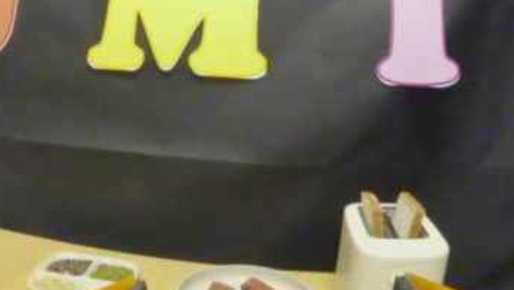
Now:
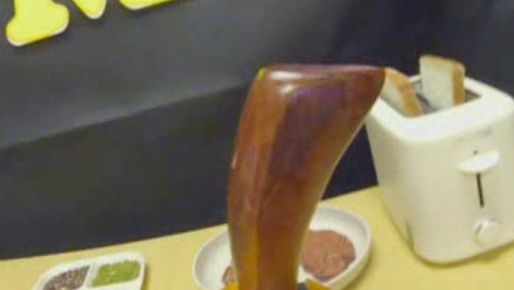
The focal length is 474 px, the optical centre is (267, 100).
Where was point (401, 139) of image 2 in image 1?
[358, 248]
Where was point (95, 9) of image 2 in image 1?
[166, 63]
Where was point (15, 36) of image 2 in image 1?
[93, 59]
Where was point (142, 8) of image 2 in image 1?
[204, 76]
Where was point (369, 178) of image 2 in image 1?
[330, 265]
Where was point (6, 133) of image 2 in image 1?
[53, 135]
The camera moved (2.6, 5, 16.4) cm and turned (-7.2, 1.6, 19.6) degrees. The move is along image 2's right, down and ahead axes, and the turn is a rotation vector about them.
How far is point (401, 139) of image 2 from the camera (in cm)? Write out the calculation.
Match in image 1: (358, 248)
Lens distortion: too large to triangulate
Depth by eye ~ 42.1 cm
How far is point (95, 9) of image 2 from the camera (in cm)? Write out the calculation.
Match in image 1: (166, 63)
Lens distortion: too large to triangulate
Depth by eye ~ 72.8 cm
